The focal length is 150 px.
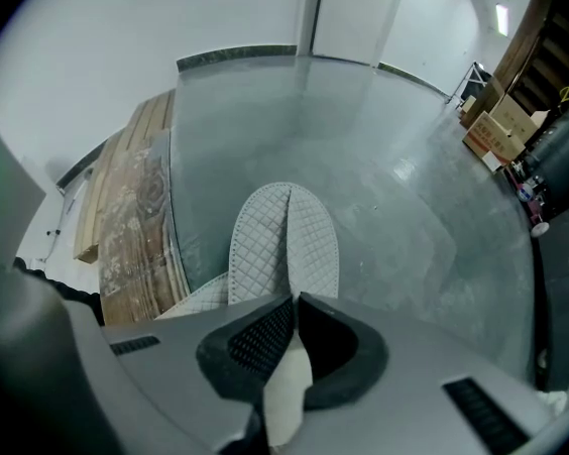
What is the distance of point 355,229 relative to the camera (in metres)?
0.192

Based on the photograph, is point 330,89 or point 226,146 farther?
point 330,89

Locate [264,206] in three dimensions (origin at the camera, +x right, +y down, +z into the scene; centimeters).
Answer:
(-1.9, -2.0, 14.5)

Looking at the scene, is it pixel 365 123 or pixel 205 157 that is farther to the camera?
pixel 365 123

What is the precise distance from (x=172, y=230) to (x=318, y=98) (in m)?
0.523

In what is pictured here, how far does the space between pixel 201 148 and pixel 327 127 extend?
27.3 cm

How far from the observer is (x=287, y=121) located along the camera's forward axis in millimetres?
301

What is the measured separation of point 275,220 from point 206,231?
10.4cm

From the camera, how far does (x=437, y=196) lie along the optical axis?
0.227 metres

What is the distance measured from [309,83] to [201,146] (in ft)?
1.737

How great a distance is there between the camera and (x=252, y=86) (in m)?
0.416

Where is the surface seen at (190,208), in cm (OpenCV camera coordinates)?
(-13.5, -2.6, 20.1)

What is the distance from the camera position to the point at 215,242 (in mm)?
182

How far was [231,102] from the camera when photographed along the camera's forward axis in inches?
13.72

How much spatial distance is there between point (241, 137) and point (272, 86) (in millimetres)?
358

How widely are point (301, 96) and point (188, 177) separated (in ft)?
1.370

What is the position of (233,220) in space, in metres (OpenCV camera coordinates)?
(-0.066, -0.009, 0.194)

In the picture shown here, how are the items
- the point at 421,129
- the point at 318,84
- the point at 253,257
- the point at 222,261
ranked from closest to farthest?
1. the point at 253,257
2. the point at 222,261
3. the point at 421,129
4. the point at 318,84

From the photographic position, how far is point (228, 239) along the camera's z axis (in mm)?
184

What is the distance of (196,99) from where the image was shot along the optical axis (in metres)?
0.373

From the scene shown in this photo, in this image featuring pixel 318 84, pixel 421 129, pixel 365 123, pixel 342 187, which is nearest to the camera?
pixel 342 187

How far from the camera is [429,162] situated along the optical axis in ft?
0.903

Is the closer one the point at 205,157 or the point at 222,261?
the point at 222,261
